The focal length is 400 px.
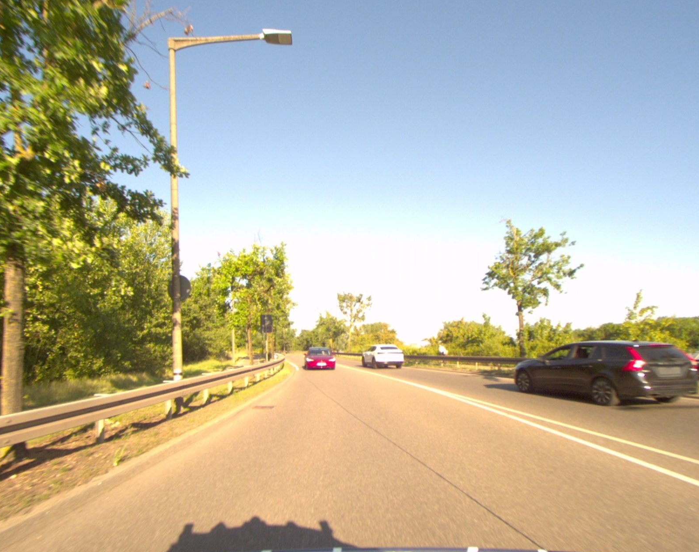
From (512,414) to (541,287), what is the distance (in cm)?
1290

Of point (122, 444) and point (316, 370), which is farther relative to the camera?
point (316, 370)

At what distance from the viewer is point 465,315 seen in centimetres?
3730

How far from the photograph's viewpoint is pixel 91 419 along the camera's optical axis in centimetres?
469

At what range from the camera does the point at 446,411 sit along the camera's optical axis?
30.3 ft

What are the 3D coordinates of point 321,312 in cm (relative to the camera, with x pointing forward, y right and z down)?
(7735, -527, 713)

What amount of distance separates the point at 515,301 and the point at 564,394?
8740 mm

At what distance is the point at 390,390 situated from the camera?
1370 cm

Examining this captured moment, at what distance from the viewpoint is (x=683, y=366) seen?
286 inches

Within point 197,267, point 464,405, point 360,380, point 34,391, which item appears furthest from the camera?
point 360,380

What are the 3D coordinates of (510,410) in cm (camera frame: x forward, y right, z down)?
(913, 380, 316)

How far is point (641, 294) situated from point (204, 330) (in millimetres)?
27374

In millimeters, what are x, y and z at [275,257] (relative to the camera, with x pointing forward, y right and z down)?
(16118, -2932, -679)

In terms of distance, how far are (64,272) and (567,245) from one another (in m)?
17.9

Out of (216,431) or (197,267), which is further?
(197,267)

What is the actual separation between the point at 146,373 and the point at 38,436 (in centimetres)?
1516

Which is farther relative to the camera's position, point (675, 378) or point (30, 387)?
point (30, 387)

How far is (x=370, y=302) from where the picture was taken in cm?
5488

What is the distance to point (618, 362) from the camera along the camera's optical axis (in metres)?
8.54

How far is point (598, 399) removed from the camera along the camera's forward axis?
29.1 feet

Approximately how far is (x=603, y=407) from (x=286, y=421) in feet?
25.1

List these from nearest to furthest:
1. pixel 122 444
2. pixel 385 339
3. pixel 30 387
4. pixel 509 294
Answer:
1. pixel 122 444
2. pixel 30 387
3. pixel 509 294
4. pixel 385 339

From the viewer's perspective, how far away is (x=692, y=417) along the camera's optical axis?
25.8ft
